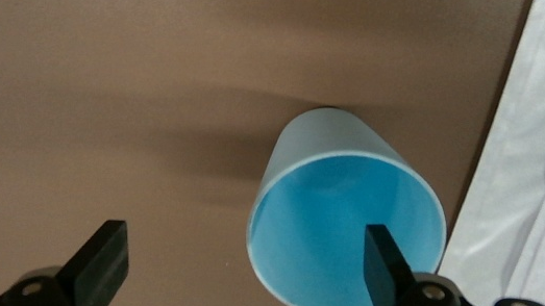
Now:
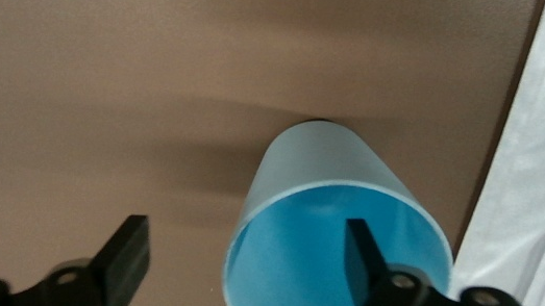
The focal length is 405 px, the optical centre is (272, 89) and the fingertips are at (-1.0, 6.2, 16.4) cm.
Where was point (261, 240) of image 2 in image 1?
[278, 213]
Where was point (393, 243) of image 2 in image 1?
[395, 215]
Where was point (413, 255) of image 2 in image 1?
[410, 227]
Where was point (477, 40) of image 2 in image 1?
[471, 36]
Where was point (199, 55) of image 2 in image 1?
[220, 48]
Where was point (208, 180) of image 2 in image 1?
[225, 161]
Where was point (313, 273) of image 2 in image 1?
[326, 244]
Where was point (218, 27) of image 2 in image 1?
[238, 23]
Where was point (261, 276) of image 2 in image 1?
[279, 244]
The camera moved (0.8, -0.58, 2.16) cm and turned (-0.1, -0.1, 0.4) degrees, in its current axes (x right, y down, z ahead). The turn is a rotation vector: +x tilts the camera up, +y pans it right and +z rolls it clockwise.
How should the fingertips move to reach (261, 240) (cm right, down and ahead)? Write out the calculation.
Same point in image 1: (278, 213)
Lens distortion: small
With the camera's turn undone = (278, 213) rotated by (0.1, 0.1, -0.4) degrees = (280, 212)
Disparity in y = 212 - 240 = -28 px
Pixels from centre = 212 - 89 = 123 px
Depth = (focal length · move down - pixels from centre · move ahead) / disparity = (405 · (-0.58) - 123 · 2.16) / (-28) = (-234.9 - 265.68) / (-28) = -500.58 / (-28) = 17.9 cm
Right of the camera = (x - centre x) · depth / focal length = (261 - 272) · 17.9 / 405 = -0.5 cm
Down from the camera = (y - centre y) · depth / focal length = (240 - 89) · 17.9 / 405 = 6.7 cm
From the fingertips = (right, down, depth) - fingertips = (-0.5, 6.7, 17.9) - (-1.0, 6.2, 16.4) = (0.5, 0.5, 1.5) cm
Would the fingertips close on that exact spot? maybe
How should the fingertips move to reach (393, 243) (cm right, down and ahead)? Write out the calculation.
Same point in image 1: (395, 215)
Lens distortion: small
With the camera's turn undone = (395, 215) rotated by (0.1, 0.1, -0.4) degrees = (397, 213)
Disparity in y = 213 - 243 = -30 px
Pixels from centre = 213 - 89 = 124 px
Depth = (focal length · move down - pixels from centre · move ahead) / disparity = (405 · (-0.58) - 124 · 2.16) / (-30) = (-234.9 - 267.84) / (-30) = -502.74 / (-30) = 16.8 cm
Right of the camera = (x - centre x) · depth / focal length = (393 - 272) · 16.8 / 405 = 5.0 cm
Down from the camera = (y - centre y) · depth / focal length = (243 - 89) · 16.8 / 405 = 6.4 cm
From the fingertips = (right, down, depth) - fingertips = (5.0, 6.4, 16.8) - (-1.0, 6.2, 16.4) = (6.0, 0.2, 0.4) cm
Would the fingertips close on that exact spot? no
